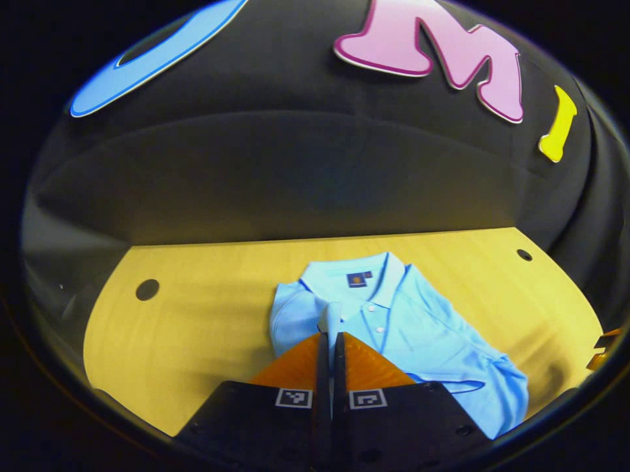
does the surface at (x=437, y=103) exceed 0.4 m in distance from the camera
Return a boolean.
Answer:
false
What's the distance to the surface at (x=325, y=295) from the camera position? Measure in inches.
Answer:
11.3 in
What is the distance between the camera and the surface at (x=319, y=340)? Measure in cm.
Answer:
12.2 cm
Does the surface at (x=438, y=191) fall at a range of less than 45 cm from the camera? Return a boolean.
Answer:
true
